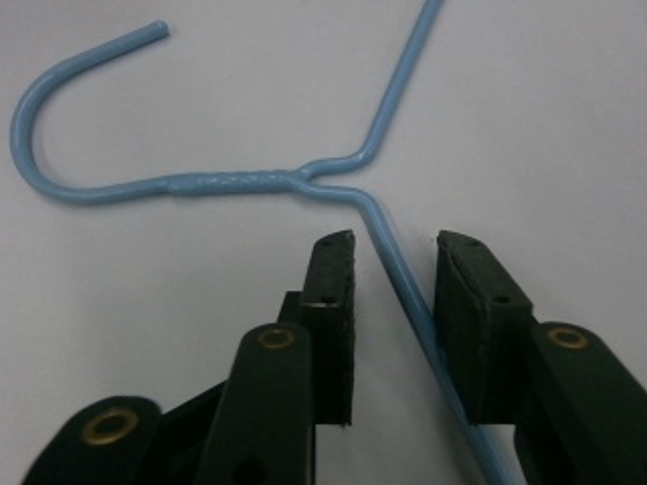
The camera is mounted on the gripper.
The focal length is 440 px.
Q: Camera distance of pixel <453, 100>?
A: Around 12.3 centimeters.
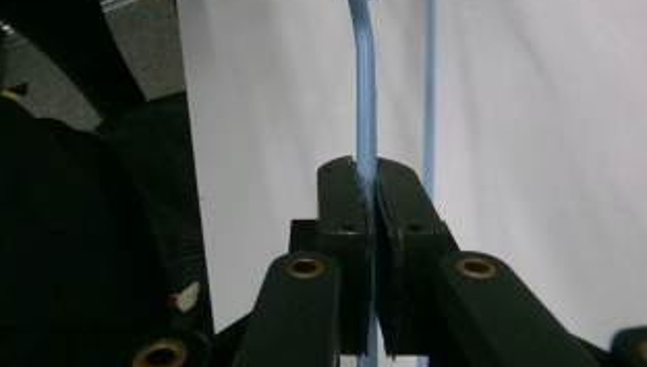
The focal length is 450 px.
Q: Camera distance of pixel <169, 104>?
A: Around 34.6 centimeters.
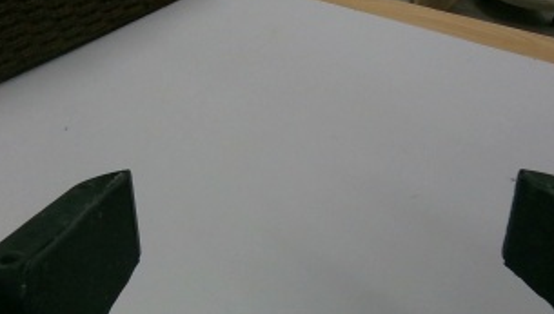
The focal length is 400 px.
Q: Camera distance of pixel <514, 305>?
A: Around 20.3 centimeters.
